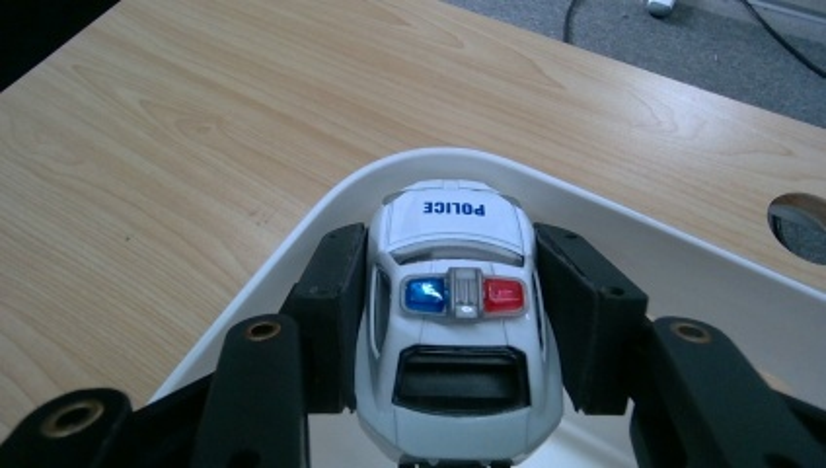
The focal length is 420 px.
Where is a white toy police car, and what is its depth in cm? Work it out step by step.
Location: (460, 377)
Edges: (363, 321), (546, 321)
Span in the image = 546 - 363 = 183 px
Actual span ≈ 3.8 cm
Distance = focal length * actual span / span in the image = 420 * 3.8 / 183 = 8.7 cm
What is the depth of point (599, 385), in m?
0.078
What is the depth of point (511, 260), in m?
0.093
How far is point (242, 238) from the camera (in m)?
0.260
